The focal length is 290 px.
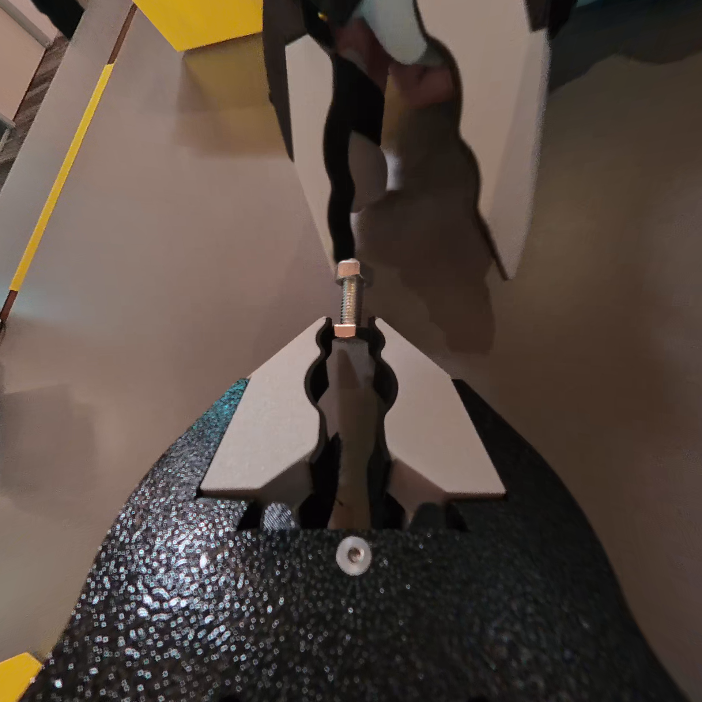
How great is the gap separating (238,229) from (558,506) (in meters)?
0.231

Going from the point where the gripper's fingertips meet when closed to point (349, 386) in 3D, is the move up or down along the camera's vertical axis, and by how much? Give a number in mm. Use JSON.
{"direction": "down", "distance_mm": 33}

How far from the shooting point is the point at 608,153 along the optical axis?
13.4cm

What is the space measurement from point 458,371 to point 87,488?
25.6cm

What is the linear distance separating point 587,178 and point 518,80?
8.2cm

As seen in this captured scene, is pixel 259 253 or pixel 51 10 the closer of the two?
pixel 259 253

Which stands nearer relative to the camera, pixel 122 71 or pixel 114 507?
pixel 114 507

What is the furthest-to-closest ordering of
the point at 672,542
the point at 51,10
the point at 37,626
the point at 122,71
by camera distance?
the point at 51,10 → the point at 122,71 → the point at 37,626 → the point at 672,542

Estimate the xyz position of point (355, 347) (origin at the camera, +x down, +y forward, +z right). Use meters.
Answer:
(-0.002, 0.157, 0.002)

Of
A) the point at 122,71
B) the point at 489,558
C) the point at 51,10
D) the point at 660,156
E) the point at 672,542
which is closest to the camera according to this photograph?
the point at 489,558

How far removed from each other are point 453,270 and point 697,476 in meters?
0.115

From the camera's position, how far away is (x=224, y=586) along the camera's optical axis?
0.046 meters

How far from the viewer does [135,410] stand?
20.6cm

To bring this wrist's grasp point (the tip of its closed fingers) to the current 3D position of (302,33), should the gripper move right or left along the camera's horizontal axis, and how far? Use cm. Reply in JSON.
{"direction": "left", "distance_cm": 1.9}

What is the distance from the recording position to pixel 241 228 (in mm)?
214

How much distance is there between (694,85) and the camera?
0.128 meters

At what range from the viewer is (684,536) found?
9.6 centimetres

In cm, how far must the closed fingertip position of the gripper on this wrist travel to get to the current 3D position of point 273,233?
9.6

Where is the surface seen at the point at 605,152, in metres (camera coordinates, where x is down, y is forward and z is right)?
(-0.091, 0.135, 0.117)

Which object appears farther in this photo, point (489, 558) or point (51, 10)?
point (51, 10)

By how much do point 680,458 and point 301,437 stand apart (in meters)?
0.129

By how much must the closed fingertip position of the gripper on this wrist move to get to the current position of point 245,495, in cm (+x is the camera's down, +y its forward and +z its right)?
(4.6, -8.9, -2.3)

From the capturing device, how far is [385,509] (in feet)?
0.429

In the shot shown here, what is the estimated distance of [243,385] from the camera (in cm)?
9.2

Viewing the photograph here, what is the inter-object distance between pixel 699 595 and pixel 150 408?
27.1 centimetres

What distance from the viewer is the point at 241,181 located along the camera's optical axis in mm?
227

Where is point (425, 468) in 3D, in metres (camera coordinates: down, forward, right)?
(0.027, 0.068, 0.017)
